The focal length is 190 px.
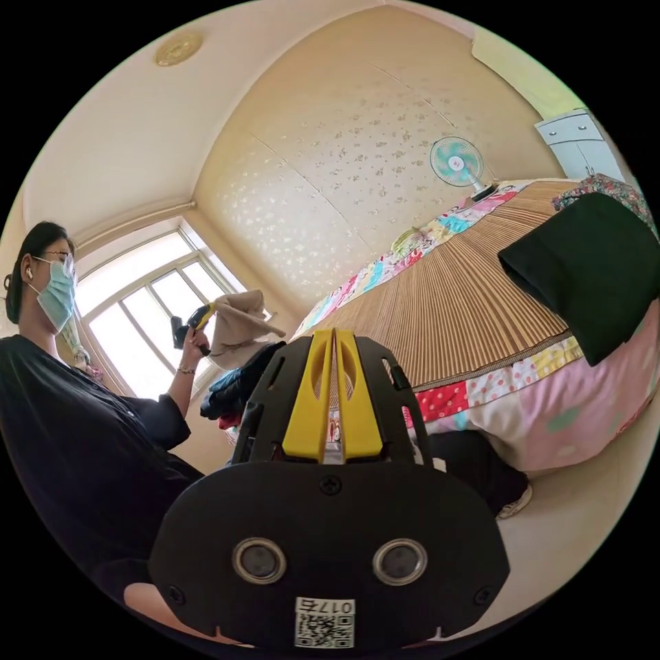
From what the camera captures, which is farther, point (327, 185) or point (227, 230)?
point (227, 230)

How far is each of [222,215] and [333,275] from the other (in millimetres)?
1784

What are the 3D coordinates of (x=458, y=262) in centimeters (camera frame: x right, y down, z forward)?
(50.1, -29.6, 62.9)

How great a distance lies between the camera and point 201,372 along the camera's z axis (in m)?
1.819

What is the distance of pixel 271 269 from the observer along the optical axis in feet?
7.854

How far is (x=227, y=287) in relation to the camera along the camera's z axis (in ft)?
7.713

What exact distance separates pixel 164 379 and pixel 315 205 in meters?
2.434

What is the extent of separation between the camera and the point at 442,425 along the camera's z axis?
27.5cm

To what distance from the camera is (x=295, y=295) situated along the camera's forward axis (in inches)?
99.24

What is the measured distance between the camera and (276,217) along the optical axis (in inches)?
76.32

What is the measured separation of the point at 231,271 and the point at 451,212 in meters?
2.548

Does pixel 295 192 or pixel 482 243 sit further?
pixel 295 192

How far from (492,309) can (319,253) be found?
1987 mm

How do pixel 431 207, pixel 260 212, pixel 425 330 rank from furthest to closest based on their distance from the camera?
pixel 260 212 > pixel 431 207 > pixel 425 330

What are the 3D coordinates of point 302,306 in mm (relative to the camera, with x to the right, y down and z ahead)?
(-389, -430, 2582)

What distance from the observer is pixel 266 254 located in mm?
2277

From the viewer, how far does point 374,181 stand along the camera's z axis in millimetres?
1434

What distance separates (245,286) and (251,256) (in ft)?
1.433

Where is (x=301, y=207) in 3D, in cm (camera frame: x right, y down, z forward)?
(-31.6, -140.4, 179.0)

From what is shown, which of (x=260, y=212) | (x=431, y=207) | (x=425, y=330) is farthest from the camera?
(x=260, y=212)

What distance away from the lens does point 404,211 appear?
1.506m

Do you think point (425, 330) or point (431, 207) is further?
point (431, 207)

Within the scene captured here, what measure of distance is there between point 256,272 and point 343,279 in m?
1.250
